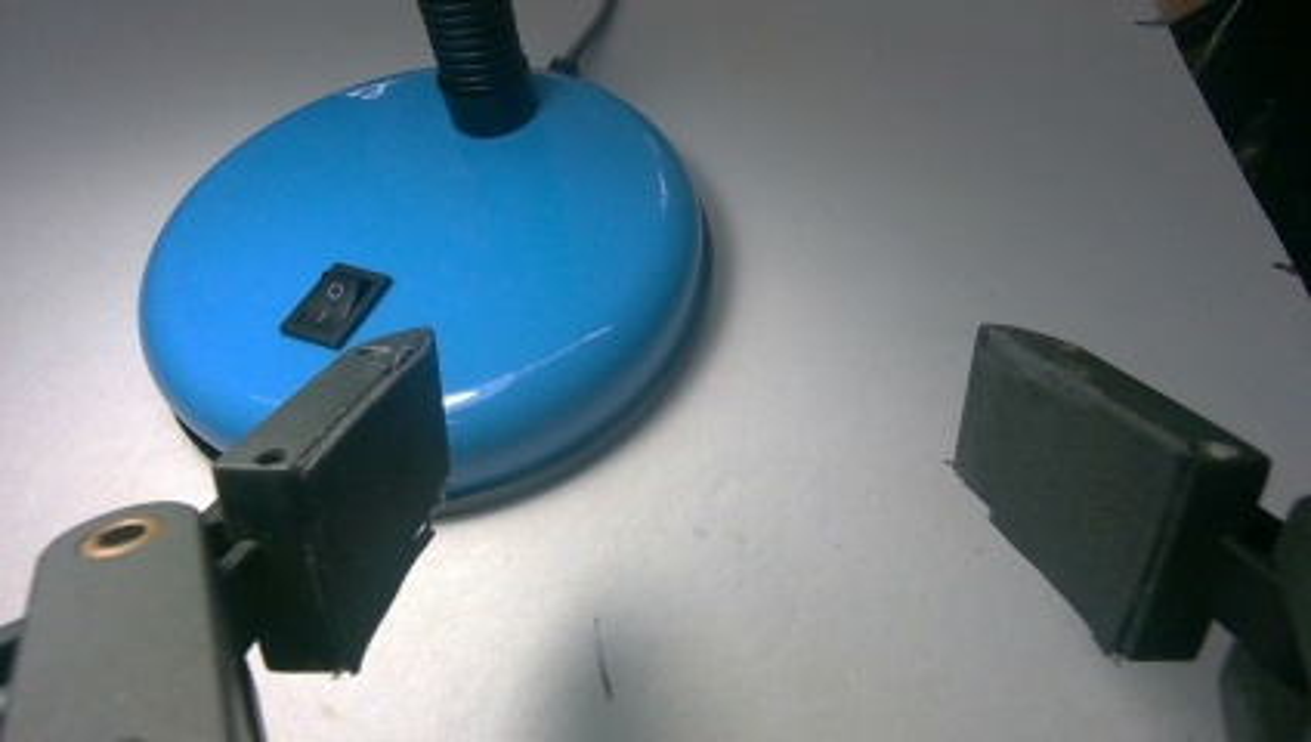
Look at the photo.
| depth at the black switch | 14 cm |
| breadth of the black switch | 2 cm |
